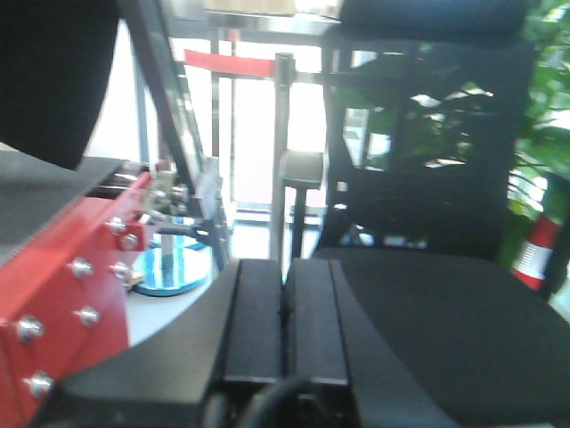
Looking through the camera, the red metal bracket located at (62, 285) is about 408 millimetres away.
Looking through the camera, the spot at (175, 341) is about 76 millimetres away.
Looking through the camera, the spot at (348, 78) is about 1049 millimetres away.
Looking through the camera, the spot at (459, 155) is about 1045 millimetres away.
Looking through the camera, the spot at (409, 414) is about 62 millimetres away.
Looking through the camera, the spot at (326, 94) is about 1045 millimetres away.
